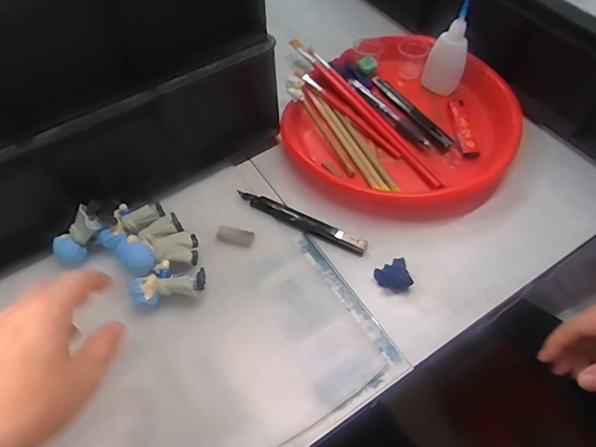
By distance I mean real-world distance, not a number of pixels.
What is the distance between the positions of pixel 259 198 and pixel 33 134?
0.202m

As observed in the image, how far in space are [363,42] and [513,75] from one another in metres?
0.177

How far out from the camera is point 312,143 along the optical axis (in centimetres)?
48.6

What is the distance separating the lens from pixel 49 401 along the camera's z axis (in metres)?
0.212

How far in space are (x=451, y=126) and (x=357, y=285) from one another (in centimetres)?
21.9

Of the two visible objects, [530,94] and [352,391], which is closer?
[352,391]

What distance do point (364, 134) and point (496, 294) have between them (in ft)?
0.709

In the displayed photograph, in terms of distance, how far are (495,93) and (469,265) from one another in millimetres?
215

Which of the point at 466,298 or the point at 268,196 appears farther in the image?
the point at 268,196

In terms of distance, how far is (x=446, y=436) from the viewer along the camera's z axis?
3.183ft

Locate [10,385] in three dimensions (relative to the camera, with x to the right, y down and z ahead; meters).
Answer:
(-0.134, 0.076, 0.203)

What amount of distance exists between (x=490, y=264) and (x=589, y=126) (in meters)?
0.192

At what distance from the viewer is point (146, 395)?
340mm

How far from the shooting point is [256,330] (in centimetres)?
37.1

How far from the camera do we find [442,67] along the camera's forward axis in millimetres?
498

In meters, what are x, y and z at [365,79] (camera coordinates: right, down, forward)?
(0.082, -0.174, 0.527)

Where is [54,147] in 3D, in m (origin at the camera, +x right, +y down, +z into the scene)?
(-0.191, -0.060, 0.341)

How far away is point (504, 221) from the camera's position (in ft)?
1.407

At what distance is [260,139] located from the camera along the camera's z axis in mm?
475

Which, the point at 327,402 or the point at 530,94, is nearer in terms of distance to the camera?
the point at 327,402

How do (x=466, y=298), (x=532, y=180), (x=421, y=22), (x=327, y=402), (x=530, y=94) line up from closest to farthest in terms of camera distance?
(x=327, y=402)
(x=466, y=298)
(x=532, y=180)
(x=530, y=94)
(x=421, y=22)

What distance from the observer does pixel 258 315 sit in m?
0.376

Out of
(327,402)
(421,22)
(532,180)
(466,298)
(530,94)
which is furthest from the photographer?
(421,22)
